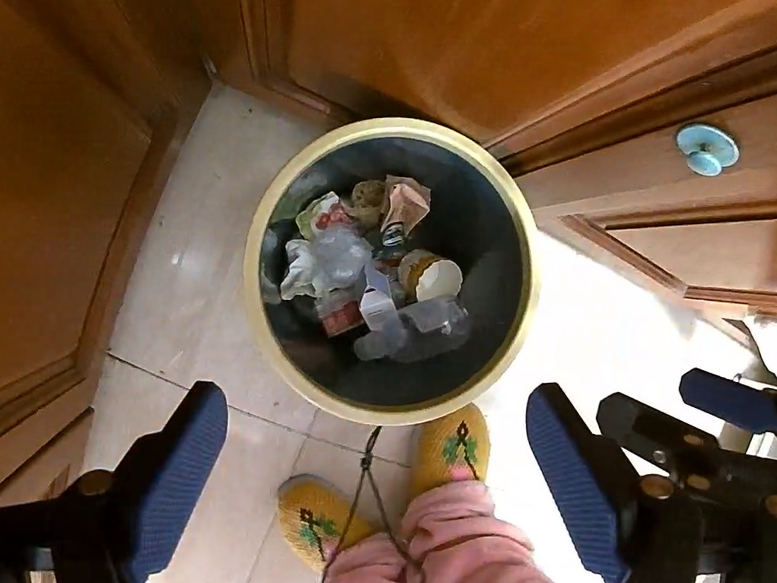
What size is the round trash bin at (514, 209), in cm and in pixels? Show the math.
True size ≈ 23.7 cm
Opposite edges: (378, 117), (402, 425)
Apparent size = √((402 − 378)² + (425 − 117)²) = 309 px
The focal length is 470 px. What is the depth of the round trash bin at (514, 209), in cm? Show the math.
Depth = focal length × true size ÷ apparent size = 470 × 23.7 ÷ 309 = 36.0 cm
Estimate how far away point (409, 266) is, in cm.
49.2
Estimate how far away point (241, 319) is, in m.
0.55
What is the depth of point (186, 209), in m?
0.53
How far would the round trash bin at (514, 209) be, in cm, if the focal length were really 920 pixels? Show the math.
Depth = focal length × true size ÷ apparent size = 920 × 23.7 ÷ 309 = 70.6 cm
